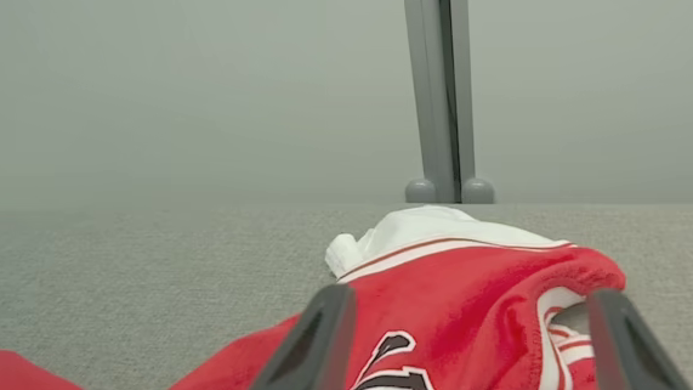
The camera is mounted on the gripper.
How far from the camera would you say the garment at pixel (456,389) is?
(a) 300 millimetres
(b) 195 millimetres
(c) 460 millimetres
(b) 195 millimetres
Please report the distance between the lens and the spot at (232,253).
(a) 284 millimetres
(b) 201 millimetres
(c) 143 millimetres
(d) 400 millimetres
(d) 400 millimetres
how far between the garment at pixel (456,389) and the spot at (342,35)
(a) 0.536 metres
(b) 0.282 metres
(a) 0.536 metres
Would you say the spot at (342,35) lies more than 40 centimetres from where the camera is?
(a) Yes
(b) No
(a) Yes
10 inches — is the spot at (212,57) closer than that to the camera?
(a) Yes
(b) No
(b) No
